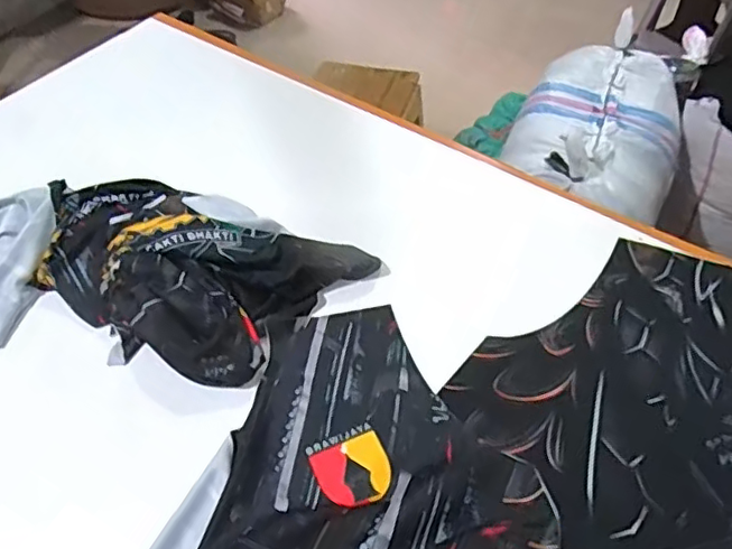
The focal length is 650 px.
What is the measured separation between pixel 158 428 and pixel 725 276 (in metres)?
0.690

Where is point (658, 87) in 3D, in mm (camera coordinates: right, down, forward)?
(575, -369, 1331)

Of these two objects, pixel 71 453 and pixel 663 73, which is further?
pixel 663 73

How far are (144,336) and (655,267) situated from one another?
61.6 cm

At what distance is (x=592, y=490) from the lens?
64.3 centimetres

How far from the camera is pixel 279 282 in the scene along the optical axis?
0.790 metres

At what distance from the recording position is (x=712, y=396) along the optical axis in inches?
27.63

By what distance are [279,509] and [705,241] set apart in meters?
1.090

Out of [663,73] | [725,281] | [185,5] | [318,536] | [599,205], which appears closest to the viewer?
[318,536]

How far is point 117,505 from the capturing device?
0.704 meters

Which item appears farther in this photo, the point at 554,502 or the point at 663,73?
the point at 663,73

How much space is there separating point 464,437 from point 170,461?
33.0 centimetres

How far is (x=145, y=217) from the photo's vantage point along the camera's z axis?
2.666 ft

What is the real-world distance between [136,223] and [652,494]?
64.7 centimetres

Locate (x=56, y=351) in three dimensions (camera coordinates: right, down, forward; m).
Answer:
(-0.372, 0.092, 0.758)

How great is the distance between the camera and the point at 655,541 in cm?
61.0

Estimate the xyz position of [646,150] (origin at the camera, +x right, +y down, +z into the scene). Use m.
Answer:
(0.504, -0.224, 1.216)

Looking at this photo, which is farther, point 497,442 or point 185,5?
point 185,5

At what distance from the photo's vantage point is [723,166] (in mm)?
1253

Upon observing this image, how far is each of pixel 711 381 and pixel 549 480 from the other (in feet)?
0.697

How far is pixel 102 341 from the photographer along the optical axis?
770mm

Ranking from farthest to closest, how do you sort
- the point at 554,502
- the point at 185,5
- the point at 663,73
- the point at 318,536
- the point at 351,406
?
1. the point at 185,5
2. the point at 663,73
3. the point at 351,406
4. the point at 554,502
5. the point at 318,536

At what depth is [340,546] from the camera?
57.9 cm
